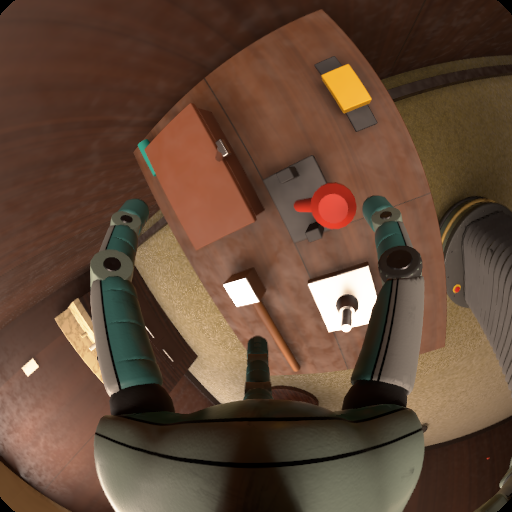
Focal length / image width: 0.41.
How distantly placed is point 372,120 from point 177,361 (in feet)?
7.69

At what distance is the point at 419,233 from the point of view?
0.26 m

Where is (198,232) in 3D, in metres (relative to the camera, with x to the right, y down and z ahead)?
(-0.094, -0.038, 0.336)

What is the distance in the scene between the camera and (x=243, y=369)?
76.40 inches

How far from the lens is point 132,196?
0.83 metres

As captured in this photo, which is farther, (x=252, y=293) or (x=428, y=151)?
(x=428, y=151)

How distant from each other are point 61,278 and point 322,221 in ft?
6.61

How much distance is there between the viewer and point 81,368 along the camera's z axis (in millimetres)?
1430

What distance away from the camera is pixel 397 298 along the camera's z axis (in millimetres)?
55

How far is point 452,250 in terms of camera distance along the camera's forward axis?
63.7 centimetres

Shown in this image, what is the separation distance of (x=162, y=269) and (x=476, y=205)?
216.6cm

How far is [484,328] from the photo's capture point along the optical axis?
0.46 meters

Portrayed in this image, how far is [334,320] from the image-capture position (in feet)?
1.19

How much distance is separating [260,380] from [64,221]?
851 millimetres

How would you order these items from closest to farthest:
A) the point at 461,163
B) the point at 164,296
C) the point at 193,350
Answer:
the point at 461,163 < the point at 164,296 < the point at 193,350

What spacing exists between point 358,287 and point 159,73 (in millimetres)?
522

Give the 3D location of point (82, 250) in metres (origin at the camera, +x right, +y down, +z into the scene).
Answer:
(-1.116, -0.035, 1.044)

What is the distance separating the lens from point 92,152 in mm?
356

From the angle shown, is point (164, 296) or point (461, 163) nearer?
point (461, 163)

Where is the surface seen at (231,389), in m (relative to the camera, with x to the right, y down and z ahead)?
(-0.305, 1.662, 2.268)

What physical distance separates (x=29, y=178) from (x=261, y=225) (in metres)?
0.52

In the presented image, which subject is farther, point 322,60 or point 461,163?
point 461,163

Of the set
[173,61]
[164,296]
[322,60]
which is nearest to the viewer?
[322,60]
